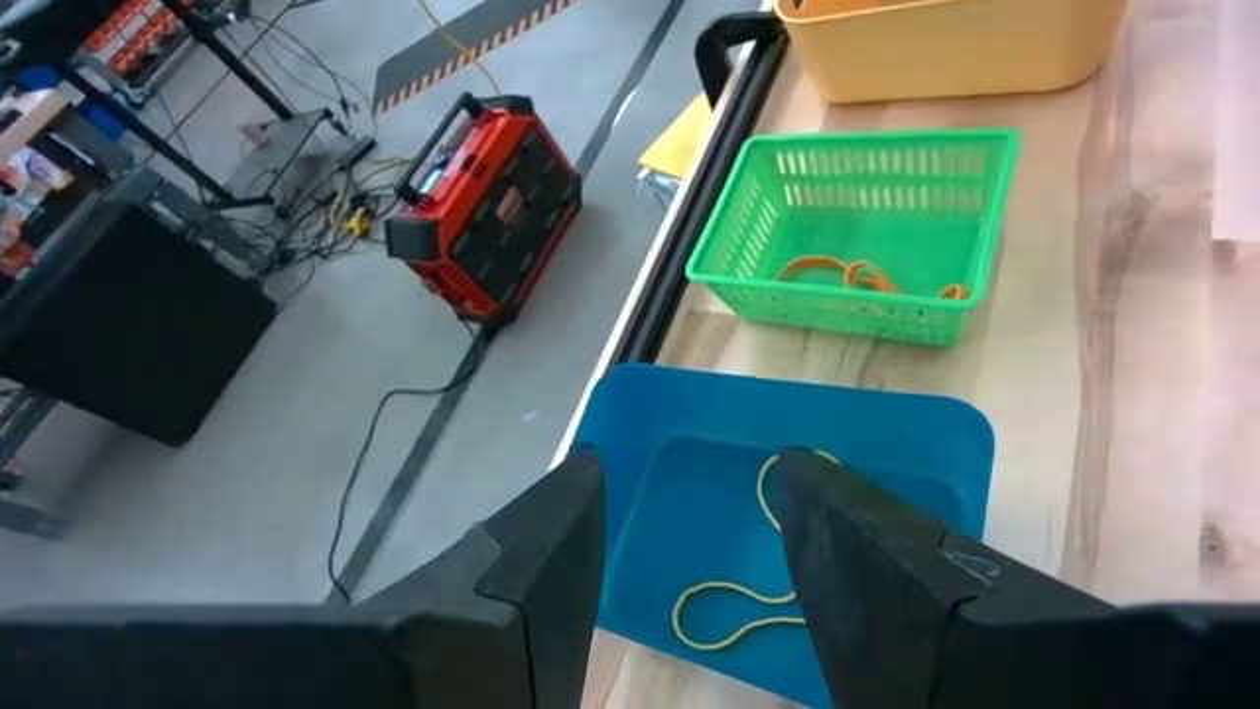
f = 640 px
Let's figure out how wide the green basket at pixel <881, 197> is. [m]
Approx. 0.151 meters.

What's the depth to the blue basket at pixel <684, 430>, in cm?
Approx. 36.1 centimeters.

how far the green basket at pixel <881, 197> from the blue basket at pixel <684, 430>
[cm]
Approx. 18.4 centimeters.

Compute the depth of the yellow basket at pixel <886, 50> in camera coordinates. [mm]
Approx. 399 millimeters.

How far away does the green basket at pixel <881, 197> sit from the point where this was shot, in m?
Approx. 0.384 meters.

